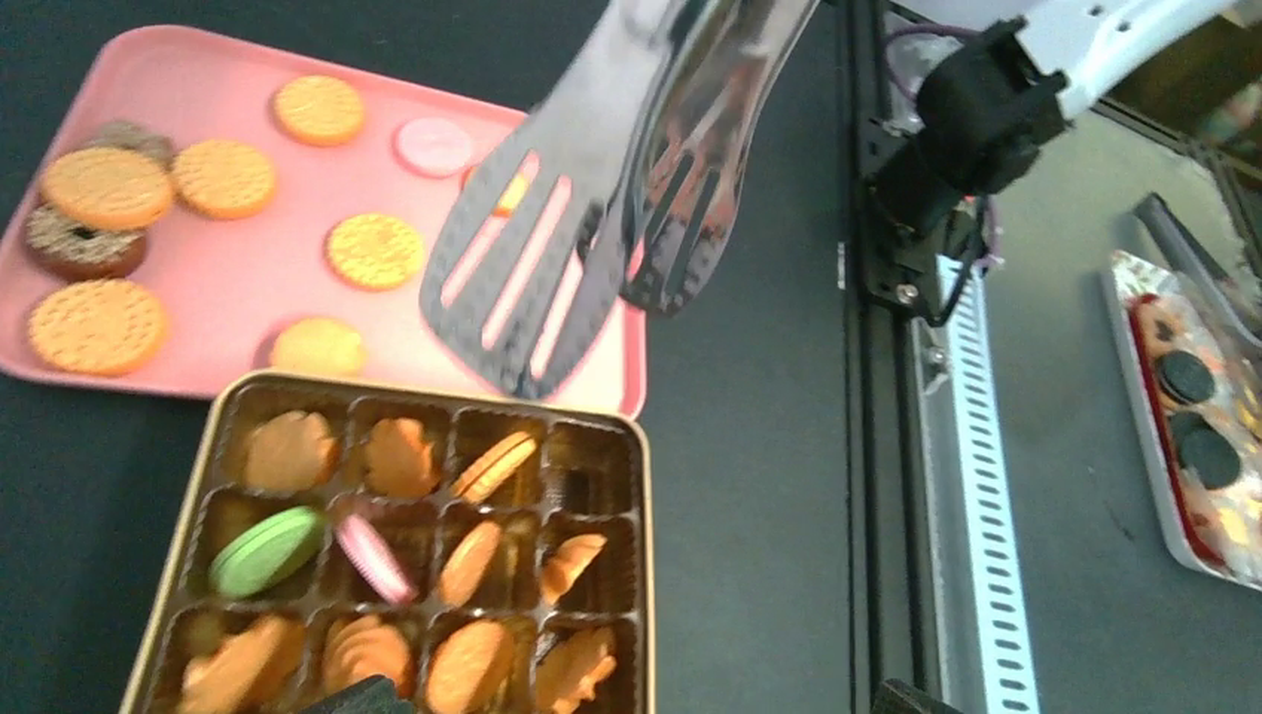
> Along the image's horizontal, which way should someone push the pale pink cookie at (432, 142) to move it toward the orange cookie at (103, 185), right or left?
left
> If this photo were flipped left-to-right, would the pale pink cookie at (432, 142) appear to the left or right of the orange cookie at (103, 185)?
left
